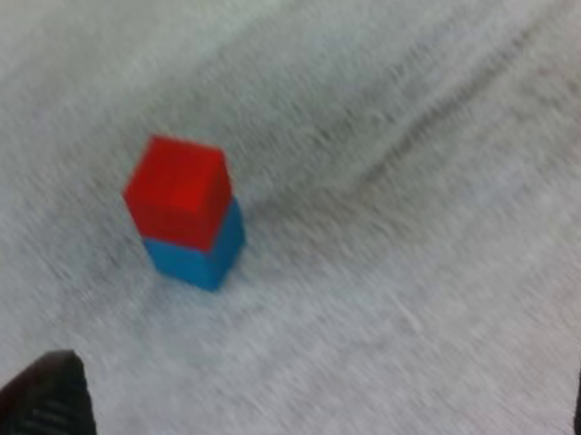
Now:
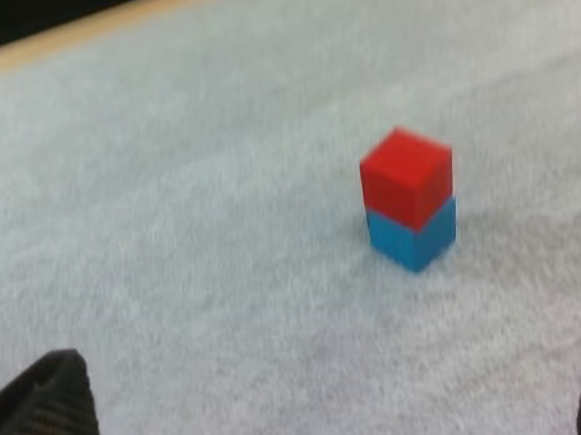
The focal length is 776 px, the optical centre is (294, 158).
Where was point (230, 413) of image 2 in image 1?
out of view
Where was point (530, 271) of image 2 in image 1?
[330, 255]
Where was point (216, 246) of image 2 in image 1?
out of view
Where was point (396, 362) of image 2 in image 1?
[220, 407]
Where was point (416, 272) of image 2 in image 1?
[215, 289]
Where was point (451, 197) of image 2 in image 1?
[232, 200]
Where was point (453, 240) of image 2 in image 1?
[244, 240]
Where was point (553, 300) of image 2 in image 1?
[360, 283]
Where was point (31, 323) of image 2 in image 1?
out of view
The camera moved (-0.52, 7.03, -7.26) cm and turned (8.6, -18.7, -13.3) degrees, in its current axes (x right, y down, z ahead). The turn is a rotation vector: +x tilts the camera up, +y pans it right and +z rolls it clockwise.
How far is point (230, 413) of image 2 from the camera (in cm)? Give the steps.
In image 1: out of view, so can't triangulate
Depth by eye ≈ 43.4 cm
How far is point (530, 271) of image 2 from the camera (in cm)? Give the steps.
In image 1: (330, 255)
Lens distortion: small
Without the rotation = (330, 255) rotated by (-8.6, 18.7, 13.3) degrees = (560, 425)
Parallax in y = 425 − 271 = 154 px
Pixels from centre = 425 − 158 = 267 px
Depth = (focal length × move down − pixels from centre × move ahead) ÷ parallax = (776 × 7.03 − 267 × (-7.26)) ÷ 154 = (5455.28 − (-1938.42)) ÷ 154 = 7393.7 ÷ 154 = 48.0 cm
